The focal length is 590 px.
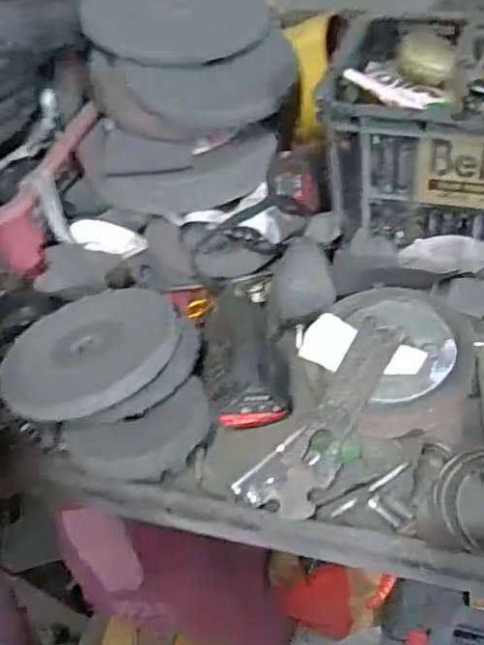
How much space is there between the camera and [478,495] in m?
0.316

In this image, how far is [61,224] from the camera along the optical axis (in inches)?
18.64

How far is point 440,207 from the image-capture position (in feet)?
1.342

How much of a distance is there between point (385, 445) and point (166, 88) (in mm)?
297

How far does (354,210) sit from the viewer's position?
0.434 meters

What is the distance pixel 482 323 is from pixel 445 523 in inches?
6.13

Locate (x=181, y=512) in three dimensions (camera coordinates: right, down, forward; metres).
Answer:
(-0.035, 0.114, 0.342)

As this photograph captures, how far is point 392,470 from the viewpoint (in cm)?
34.0

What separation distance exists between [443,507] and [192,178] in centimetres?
29.2

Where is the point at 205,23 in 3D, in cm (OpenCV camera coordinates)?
(-2.4, -23.1, 53.5)

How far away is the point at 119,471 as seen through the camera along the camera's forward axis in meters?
0.357

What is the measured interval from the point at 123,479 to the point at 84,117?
29.2cm

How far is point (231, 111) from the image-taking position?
1.522 feet

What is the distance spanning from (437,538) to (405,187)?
0.232 m

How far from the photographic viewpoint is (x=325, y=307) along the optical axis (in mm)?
404

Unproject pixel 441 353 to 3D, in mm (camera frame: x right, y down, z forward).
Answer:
(125, 21, 359)

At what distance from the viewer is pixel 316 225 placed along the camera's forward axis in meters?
0.434
